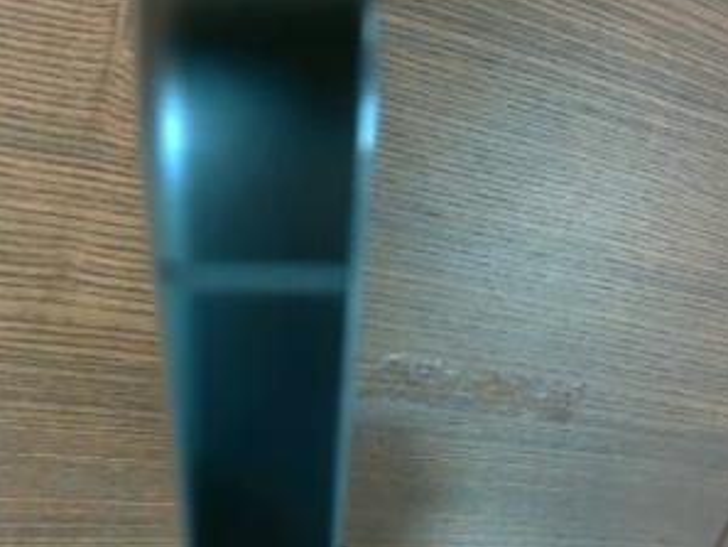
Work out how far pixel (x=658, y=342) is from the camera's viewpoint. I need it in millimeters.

308 millimeters

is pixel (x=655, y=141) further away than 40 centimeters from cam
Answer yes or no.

No

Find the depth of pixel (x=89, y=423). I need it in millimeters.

219 millimeters

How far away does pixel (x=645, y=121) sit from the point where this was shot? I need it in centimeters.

26.9 centimeters

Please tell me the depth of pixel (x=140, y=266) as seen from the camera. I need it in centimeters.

21.1 centimeters

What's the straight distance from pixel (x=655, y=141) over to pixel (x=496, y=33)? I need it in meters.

0.074 meters

